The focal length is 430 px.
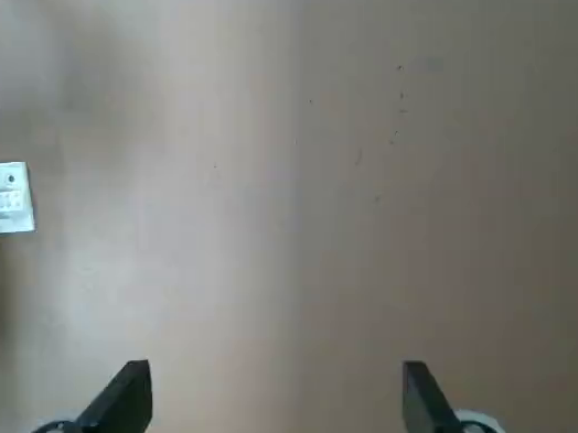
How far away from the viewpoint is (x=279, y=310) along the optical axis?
61.1cm

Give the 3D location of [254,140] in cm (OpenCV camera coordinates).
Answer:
(-4.7, -10.5, 58.9)

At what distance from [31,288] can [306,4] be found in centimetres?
57.0

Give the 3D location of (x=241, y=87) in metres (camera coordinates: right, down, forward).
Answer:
(-0.065, -0.176, 0.583)

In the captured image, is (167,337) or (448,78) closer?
(448,78)

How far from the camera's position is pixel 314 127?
578 millimetres

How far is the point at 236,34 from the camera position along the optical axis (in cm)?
57.5

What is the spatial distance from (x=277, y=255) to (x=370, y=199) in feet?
0.49

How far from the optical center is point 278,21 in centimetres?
56.8

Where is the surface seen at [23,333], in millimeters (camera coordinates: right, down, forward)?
(-404, 178, 660)

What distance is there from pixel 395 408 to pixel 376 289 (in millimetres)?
179

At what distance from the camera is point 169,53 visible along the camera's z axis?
588 mm

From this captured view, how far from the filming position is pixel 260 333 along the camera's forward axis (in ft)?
2.03

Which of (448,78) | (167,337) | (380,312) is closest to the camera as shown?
(448,78)

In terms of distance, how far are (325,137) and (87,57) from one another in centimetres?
35.0

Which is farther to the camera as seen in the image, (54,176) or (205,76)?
(54,176)

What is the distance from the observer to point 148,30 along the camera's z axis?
587mm

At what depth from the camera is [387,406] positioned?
60.9 cm

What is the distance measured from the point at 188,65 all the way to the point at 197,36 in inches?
1.59

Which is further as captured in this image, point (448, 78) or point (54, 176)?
point (54, 176)

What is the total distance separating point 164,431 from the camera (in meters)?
0.65

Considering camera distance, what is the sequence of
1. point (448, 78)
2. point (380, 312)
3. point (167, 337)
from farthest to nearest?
1. point (167, 337)
2. point (380, 312)
3. point (448, 78)

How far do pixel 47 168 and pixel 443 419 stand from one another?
65.8 centimetres
